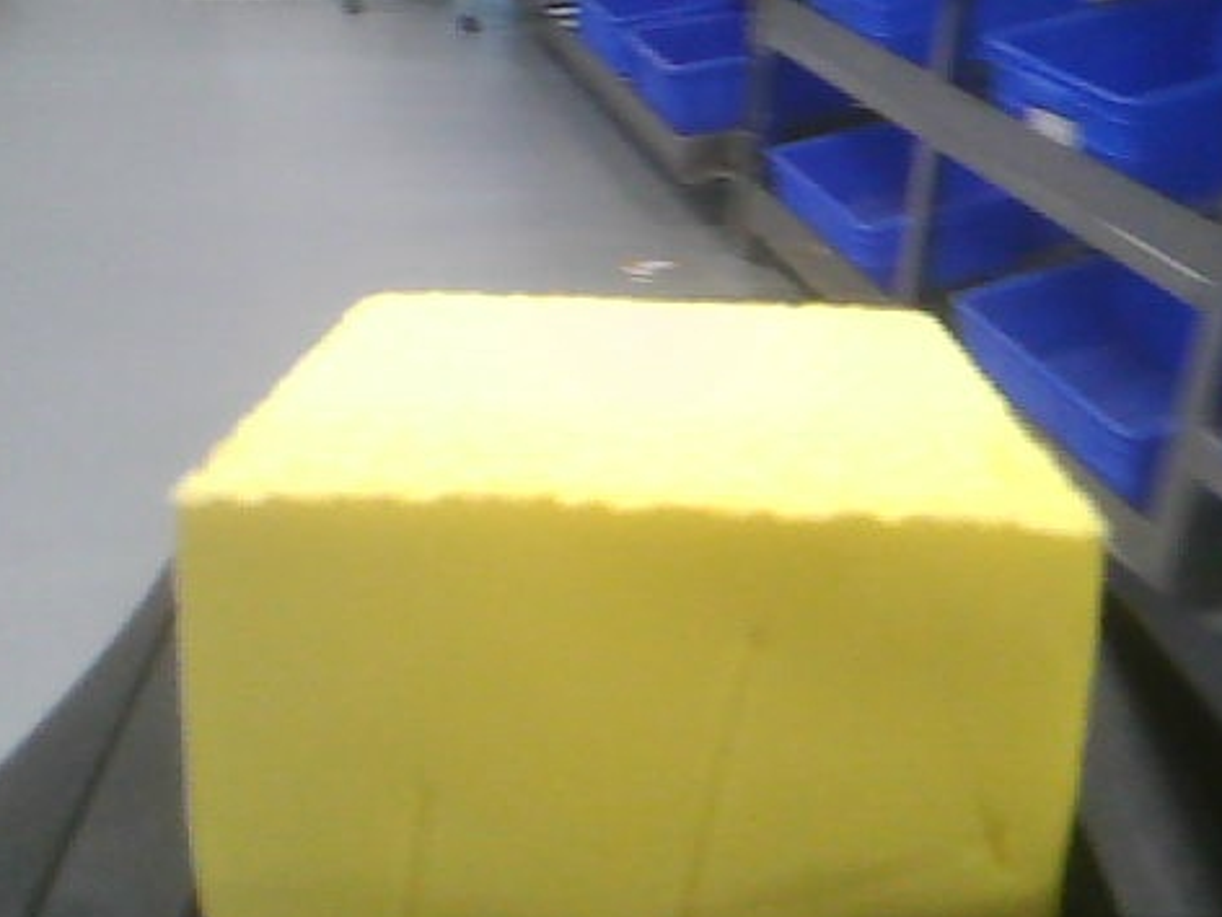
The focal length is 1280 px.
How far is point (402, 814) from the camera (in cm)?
7.5
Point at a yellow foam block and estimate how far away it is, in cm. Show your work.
Location: (633, 615)
Edge pixels: (177, 621), (1099, 621)
Size in pixels = 1099 - 177 = 922 px
Real size ≈ 5.3 cm
Depth = focal length · real size / size in pixels = 1280 · 5.3 / 922 = 7.4 cm
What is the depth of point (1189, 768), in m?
0.09
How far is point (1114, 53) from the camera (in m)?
1.58
